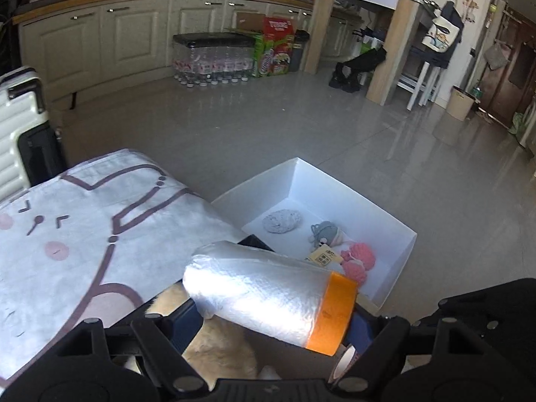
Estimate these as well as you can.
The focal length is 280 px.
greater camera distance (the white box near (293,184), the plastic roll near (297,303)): The white box.
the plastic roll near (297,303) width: 3.9 cm.
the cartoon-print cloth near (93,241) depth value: 30.2 cm.
